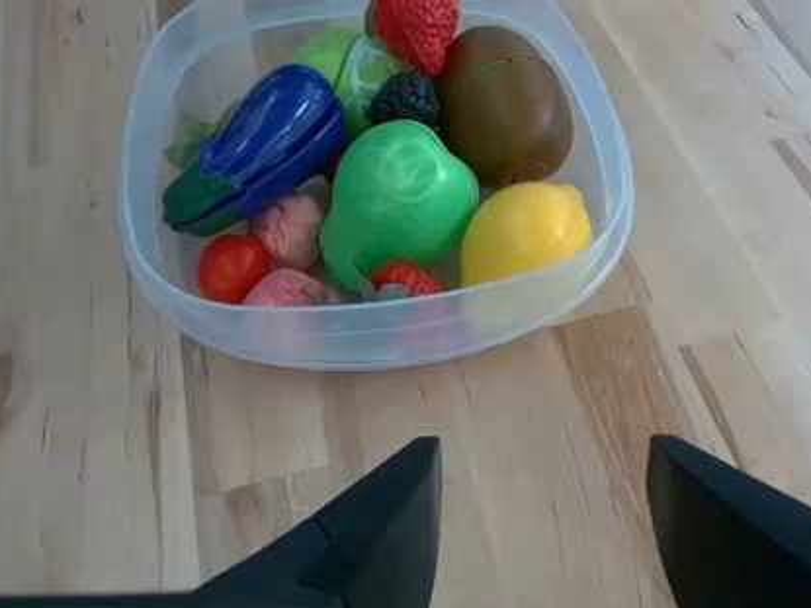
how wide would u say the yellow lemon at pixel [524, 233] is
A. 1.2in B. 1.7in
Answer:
A
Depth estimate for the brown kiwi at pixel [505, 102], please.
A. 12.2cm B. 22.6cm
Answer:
B
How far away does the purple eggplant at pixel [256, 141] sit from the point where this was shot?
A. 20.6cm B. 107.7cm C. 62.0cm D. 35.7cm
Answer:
A
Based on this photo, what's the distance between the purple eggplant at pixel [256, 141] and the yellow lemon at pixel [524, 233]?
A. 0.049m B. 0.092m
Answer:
B
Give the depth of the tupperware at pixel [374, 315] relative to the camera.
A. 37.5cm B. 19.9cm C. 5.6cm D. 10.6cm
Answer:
B
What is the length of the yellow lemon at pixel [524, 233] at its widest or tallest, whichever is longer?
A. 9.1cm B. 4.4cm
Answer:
B
